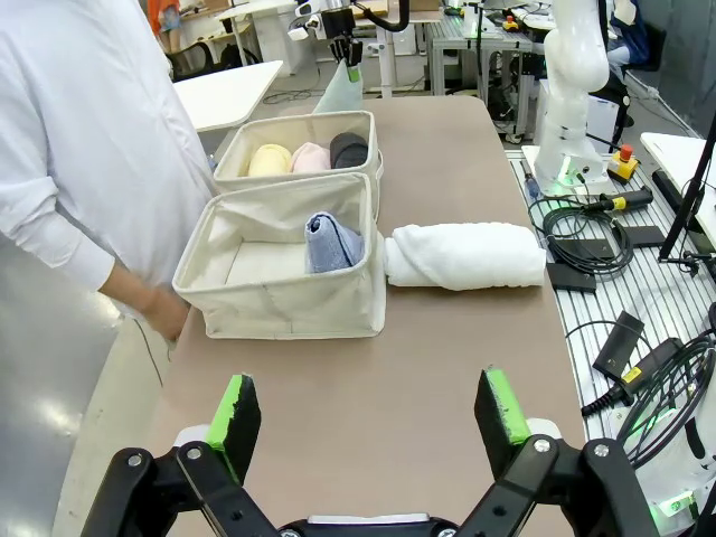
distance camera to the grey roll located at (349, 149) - 76 centimetres
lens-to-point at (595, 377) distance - 62 centimetres
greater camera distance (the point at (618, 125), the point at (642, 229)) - the point at (618, 125)
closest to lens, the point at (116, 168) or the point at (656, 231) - the point at (116, 168)
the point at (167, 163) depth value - 70 centimetres
